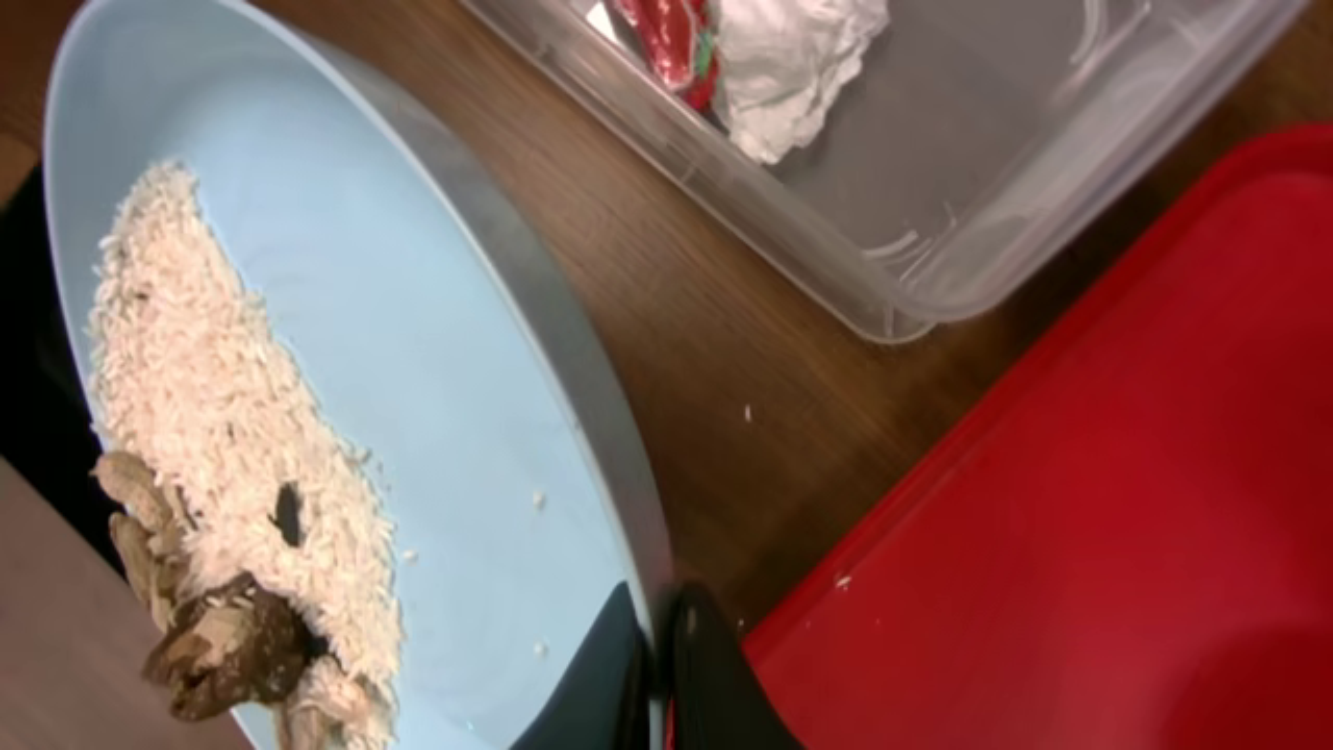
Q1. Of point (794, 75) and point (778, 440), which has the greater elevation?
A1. point (794, 75)

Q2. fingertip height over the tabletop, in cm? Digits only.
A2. 19.7

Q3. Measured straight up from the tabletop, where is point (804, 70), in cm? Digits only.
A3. 2.3

